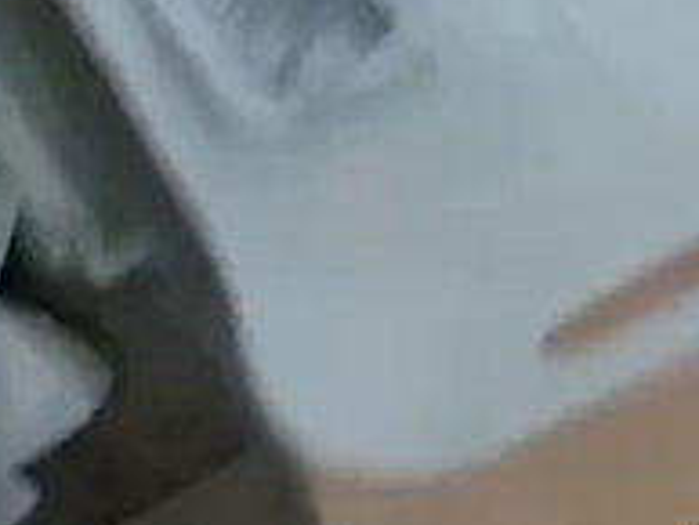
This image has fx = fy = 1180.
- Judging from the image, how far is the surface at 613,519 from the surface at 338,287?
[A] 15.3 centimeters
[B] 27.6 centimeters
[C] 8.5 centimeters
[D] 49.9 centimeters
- [C]
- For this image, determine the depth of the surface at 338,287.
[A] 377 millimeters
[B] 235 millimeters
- [B]
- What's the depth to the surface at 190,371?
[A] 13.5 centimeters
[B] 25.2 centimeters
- [B]
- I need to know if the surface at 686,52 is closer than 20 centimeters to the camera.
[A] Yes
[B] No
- [B]
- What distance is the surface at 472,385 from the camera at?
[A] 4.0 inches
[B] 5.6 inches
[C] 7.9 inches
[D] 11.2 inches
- [C]
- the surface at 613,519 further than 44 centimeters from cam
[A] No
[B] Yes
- [A]
